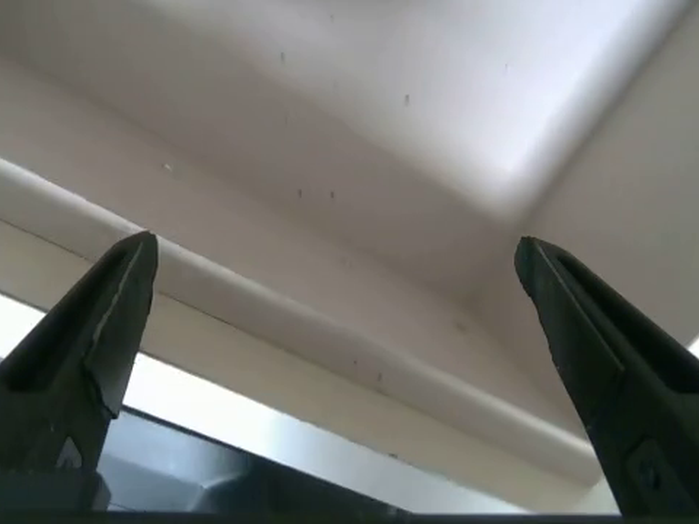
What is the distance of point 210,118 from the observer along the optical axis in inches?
10.14

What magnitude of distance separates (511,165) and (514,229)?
40 millimetres

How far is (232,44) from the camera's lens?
250 mm

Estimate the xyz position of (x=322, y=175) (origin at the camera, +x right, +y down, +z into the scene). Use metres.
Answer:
(-0.017, -0.051, 0.280)

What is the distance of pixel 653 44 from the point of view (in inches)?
10.70

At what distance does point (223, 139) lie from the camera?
0.858 ft

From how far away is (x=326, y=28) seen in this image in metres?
0.26

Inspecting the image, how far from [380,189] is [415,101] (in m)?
0.06

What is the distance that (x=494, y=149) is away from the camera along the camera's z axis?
29.9 centimetres

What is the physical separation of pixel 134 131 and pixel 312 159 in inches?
3.89

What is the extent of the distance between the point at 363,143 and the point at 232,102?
3.09 inches

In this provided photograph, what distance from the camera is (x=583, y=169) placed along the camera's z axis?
0.28 meters

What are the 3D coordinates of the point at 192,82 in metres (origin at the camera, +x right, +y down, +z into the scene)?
(-0.085, -0.098, 0.251)

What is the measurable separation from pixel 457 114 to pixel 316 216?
103mm

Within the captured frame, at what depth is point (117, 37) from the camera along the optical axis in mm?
236

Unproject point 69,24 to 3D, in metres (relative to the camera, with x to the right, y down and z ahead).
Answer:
(-0.144, -0.123, 0.230)

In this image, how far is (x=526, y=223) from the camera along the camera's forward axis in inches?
12.08

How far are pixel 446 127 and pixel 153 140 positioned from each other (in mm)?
169
